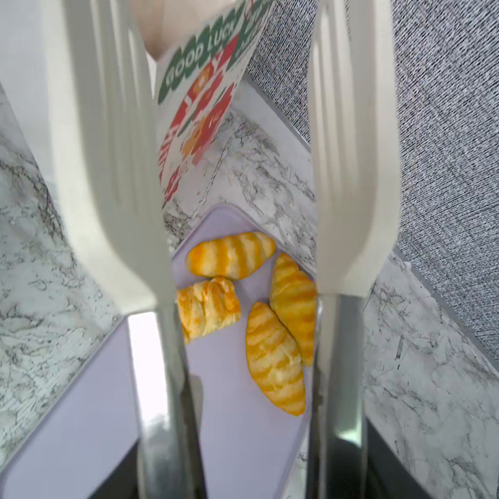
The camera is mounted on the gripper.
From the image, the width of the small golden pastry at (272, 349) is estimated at 6.7 cm.
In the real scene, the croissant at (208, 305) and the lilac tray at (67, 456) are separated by 18.5 cm, point to point.
